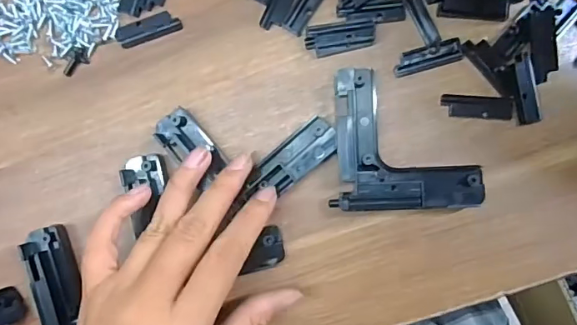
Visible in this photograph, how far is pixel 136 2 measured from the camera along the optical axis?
0.264 meters

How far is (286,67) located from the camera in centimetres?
25.8

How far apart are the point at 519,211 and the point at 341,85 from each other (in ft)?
0.377

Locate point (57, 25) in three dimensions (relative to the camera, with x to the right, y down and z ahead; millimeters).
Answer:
(-132, -78, 266)

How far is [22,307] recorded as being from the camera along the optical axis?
266 mm

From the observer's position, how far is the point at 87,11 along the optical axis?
0.265 m

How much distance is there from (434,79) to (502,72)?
3.4 centimetres

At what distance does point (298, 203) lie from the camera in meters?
0.260

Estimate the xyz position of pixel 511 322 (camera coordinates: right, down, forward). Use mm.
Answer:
(249, 179, 523)

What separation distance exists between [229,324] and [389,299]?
0.087 m

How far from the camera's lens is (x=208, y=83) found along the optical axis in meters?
0.263

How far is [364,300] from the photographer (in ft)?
0.839

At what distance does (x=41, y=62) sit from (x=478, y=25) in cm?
24.5

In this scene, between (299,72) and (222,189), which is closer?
(222,189)

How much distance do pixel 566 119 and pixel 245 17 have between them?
0.179 meters

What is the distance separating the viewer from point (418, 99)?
25.2cm

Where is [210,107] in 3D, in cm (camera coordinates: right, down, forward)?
(-4.4, -3.1, 26.3)

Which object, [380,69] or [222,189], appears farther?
[380,69]

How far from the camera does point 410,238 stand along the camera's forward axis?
252 millimetres

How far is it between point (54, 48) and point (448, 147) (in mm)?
227

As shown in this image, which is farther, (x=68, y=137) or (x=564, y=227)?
(x=68, y=137)
